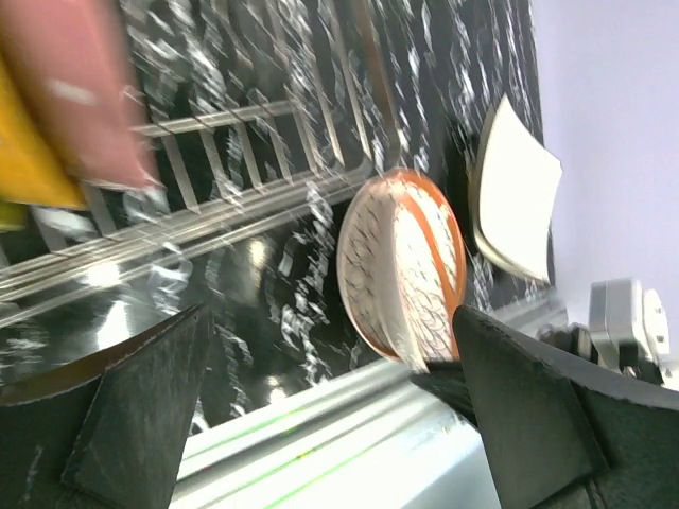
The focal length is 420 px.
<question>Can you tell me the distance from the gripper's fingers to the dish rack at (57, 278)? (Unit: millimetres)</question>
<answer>Approximately 218 mm.</answer>
